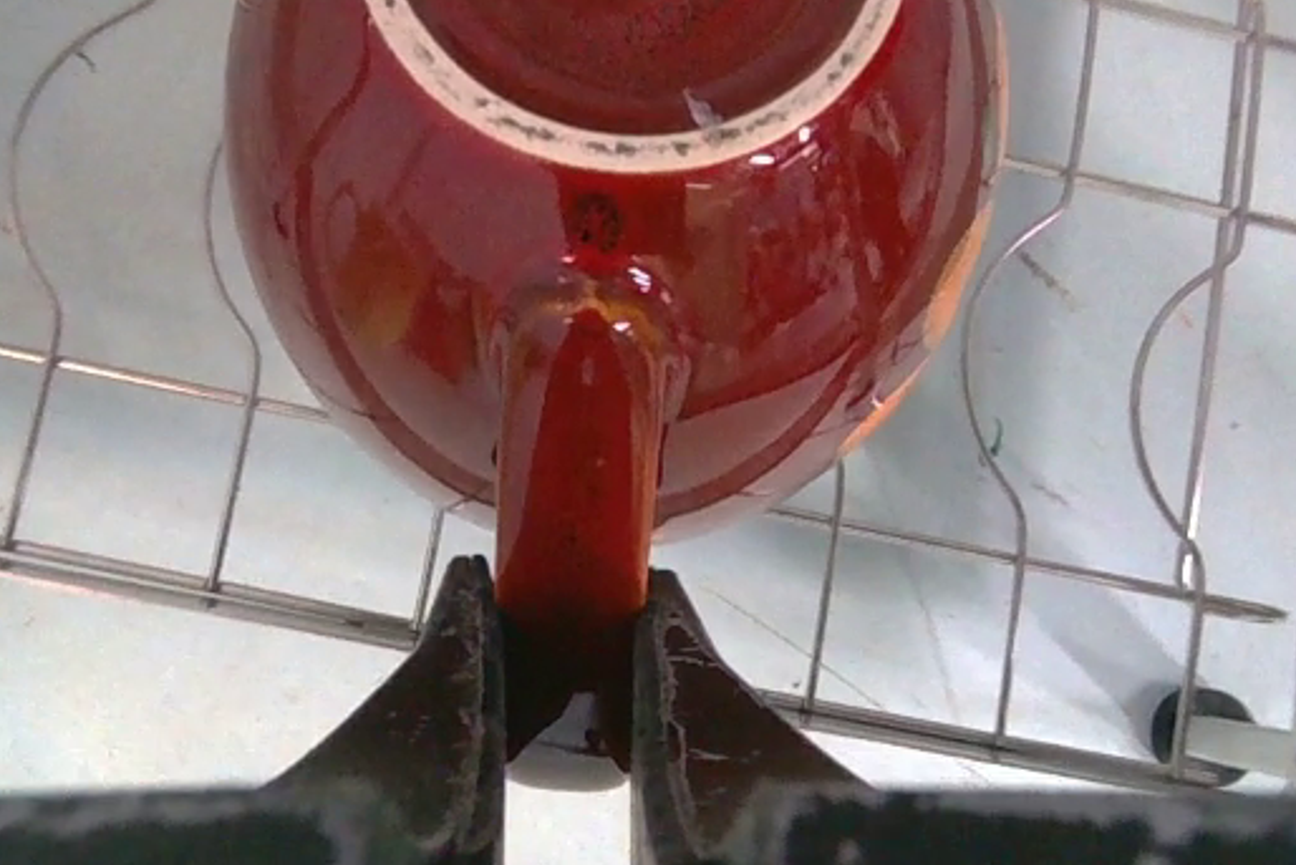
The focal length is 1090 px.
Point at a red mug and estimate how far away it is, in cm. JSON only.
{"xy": [616, 76], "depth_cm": 11.6}
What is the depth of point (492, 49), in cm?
11.7
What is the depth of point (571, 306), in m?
0.11
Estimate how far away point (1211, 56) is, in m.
0.28
